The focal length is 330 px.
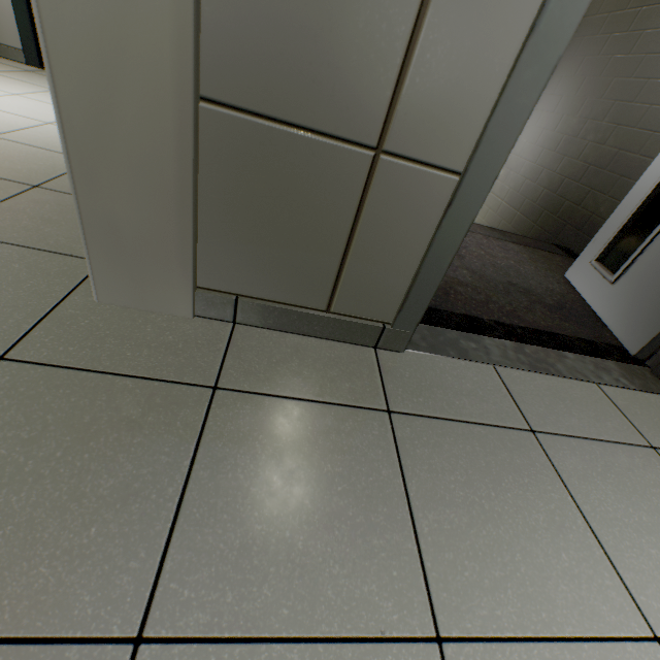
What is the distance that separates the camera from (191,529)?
2.05 feet

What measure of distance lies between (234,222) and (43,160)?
1.57 m

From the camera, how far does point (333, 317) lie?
1.11 meters

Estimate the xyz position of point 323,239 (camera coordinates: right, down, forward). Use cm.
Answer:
(-2, -26, 95)

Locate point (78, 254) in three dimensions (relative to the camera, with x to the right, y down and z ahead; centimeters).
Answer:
(-90, -27, 118)

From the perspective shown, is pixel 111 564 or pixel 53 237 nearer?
pixel 111 564

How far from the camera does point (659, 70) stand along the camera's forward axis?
2.65 metres

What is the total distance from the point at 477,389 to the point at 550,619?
2.08ft

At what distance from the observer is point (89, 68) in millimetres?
675

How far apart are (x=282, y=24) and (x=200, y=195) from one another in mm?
410

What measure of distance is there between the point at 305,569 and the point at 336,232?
800 mm

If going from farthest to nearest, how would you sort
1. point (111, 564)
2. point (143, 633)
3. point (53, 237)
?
1. point (53, 237)
2. point (111, 564)
3. point (143, 633)

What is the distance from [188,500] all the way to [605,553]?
39.0 inches

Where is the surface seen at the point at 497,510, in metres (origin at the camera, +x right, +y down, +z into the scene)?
(0.42, 0.45, 0.82)

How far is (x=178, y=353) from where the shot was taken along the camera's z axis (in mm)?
949

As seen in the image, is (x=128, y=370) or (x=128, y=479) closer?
(x=128, y=479)

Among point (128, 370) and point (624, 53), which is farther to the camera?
point (624, 53)

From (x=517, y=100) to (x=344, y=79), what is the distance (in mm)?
393

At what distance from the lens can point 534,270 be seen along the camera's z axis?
239 centimetres

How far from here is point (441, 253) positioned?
978 millimetres

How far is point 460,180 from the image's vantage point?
2.80 ft

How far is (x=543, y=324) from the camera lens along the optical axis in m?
1.73

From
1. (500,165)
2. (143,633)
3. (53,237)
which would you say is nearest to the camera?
(143,633)
